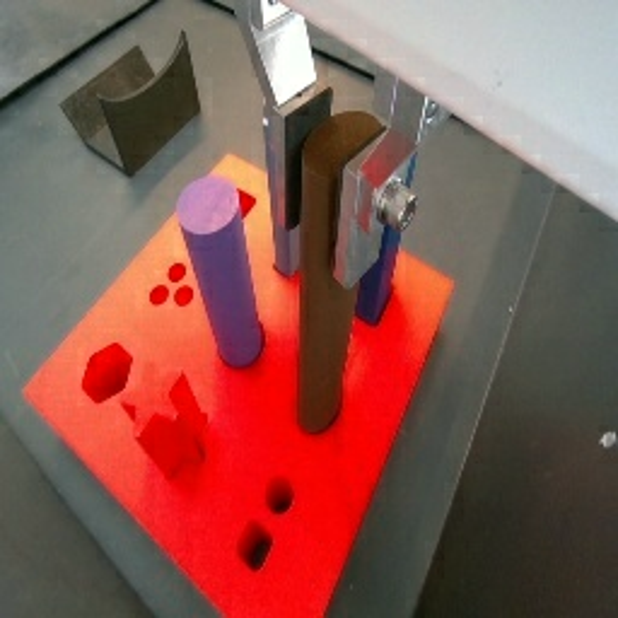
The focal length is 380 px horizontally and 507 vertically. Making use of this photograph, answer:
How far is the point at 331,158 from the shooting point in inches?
4.84

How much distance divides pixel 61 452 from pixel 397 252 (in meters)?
0.278

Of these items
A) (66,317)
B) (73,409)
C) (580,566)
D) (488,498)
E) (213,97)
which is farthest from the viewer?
(213,97)

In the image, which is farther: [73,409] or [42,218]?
[42,218]

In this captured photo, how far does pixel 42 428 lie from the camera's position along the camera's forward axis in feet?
0.991

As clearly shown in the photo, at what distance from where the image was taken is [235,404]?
255 millimetres

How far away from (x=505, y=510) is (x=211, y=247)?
0.197 m

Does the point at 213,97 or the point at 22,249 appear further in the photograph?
the point at 213,97

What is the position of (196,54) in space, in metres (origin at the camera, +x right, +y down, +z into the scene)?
(-0.154, -0.283, 0.550)

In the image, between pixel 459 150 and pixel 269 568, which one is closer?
pixel 269 568

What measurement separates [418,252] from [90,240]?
33.7cm

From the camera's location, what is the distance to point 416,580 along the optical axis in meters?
0.249

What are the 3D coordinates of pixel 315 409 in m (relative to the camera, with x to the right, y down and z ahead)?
(0.008, 0.043, 0.221)

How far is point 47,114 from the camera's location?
492 mm

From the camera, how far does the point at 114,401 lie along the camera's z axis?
0.257 metres

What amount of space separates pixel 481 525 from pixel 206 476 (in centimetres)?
16.9

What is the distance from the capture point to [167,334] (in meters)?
0.280

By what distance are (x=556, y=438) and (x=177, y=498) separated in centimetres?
21.9

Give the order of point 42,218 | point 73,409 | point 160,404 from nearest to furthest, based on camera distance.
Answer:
point 160,404 < point 73,409 < point 42,218

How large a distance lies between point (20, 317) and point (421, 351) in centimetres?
35.8

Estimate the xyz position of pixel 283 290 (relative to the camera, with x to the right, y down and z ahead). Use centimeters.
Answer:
(-1.4, -1.2, 29.5)

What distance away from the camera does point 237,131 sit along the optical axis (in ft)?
1.530

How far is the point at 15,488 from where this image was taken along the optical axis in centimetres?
26.0
